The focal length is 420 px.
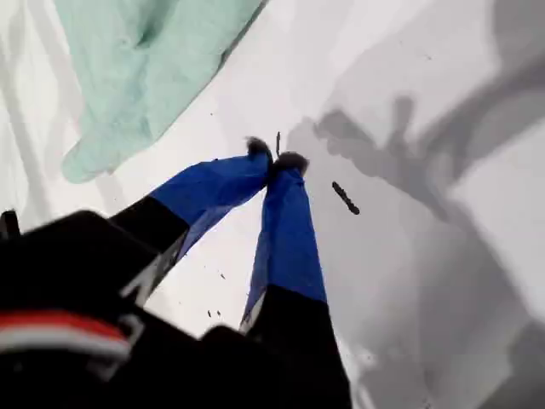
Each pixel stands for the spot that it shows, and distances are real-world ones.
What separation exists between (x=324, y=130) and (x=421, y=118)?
5.1 cm

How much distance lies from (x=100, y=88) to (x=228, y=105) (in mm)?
140

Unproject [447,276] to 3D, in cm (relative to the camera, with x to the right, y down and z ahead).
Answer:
(7.7, 3.1, 18.2)

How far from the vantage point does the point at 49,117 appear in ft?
1.456

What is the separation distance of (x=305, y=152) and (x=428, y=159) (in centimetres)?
6.7

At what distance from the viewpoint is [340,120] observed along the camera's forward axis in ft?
0.686

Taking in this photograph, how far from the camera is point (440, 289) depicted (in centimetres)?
18.5

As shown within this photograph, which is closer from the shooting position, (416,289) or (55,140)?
(416,289)

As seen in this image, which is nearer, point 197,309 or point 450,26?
point 450,26

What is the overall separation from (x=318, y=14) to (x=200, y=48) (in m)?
0.085

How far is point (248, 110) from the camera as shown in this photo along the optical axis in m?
0.252

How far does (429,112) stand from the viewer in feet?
0.587

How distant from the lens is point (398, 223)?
195 millimetres

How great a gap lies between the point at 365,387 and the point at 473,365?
0.060m

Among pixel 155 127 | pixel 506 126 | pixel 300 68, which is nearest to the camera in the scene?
pixel 506 126

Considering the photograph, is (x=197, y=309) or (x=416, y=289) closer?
(x=416, y=289)

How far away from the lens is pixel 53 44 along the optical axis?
40.8 cm

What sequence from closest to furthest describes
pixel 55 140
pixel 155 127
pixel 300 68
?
pixel 300 68 < pixel 155 127 < pixel 55 140

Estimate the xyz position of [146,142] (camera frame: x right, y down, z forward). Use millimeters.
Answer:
(-96, -48, 325)

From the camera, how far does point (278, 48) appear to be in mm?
230

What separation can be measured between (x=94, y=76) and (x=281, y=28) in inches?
7.34

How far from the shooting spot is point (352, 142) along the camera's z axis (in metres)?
0.206

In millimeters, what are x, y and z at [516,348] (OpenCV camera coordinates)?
(98, 57, 167)
